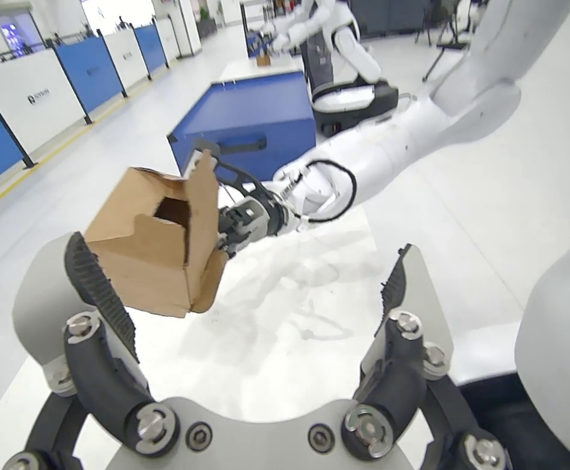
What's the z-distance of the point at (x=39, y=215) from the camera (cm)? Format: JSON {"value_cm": 207.4}
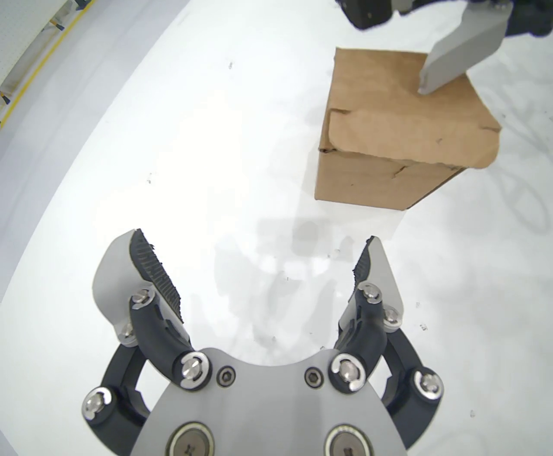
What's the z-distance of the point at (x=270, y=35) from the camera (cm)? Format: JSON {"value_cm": 25.4}
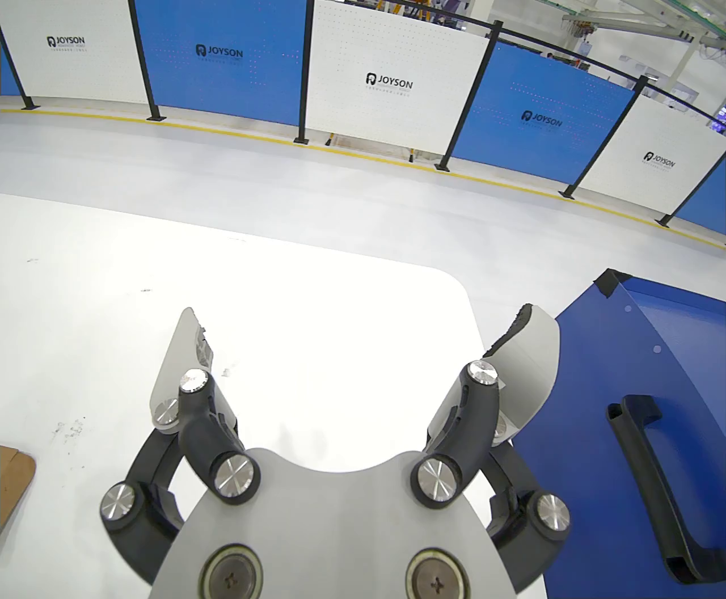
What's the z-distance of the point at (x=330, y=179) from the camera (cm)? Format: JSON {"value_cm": 211.8}
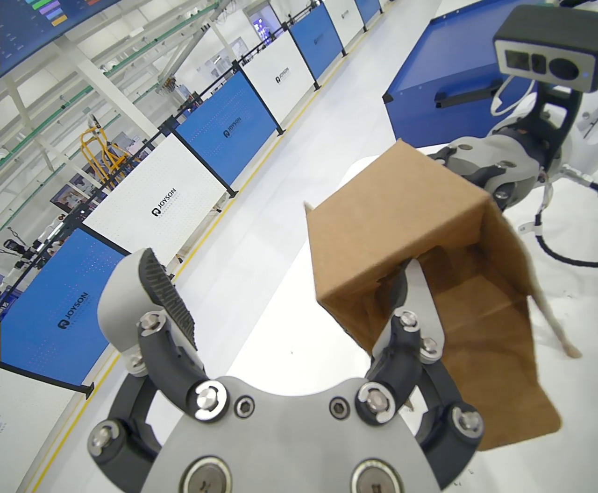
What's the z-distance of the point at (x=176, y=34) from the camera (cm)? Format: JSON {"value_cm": 497.9}
